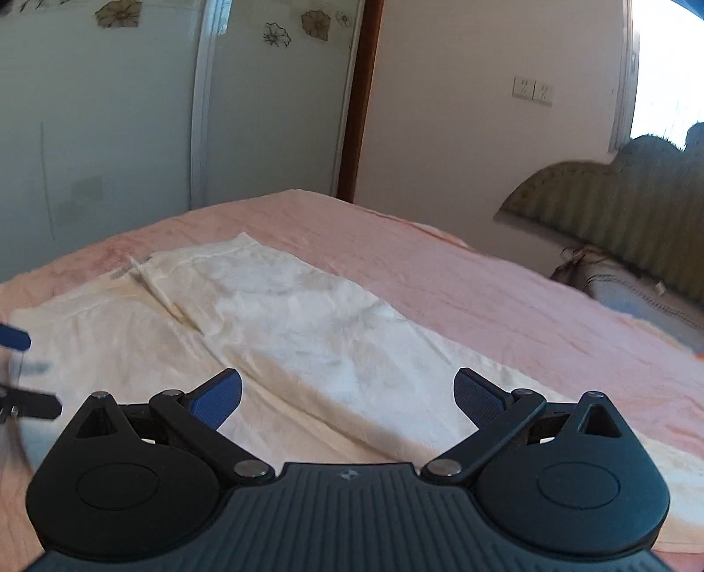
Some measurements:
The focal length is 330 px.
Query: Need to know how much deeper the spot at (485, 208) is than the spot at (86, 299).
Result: ~1.004 metres
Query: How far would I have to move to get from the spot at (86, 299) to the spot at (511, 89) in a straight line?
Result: ~1.493 metres
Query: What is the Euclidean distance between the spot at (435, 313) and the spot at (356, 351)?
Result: ~0.155 metres
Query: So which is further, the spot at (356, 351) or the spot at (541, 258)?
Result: the spot at (541, 258)
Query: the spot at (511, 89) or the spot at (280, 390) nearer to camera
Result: the spot at (280, 390)
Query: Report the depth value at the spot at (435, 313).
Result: ~0.424 metres
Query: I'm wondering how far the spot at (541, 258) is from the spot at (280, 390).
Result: ~1.290 metres
